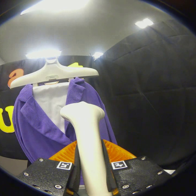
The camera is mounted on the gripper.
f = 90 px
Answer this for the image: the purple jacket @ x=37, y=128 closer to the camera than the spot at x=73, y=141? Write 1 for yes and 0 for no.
1
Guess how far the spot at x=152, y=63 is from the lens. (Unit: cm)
~48.1 centimetres.
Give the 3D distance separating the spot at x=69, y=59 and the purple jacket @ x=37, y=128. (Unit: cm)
~110.2 centimetres.
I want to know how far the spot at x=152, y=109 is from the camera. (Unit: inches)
~20.9 inches.
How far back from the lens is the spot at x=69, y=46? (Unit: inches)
~78.5 inches.
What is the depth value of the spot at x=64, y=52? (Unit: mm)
~2319 millimetres.
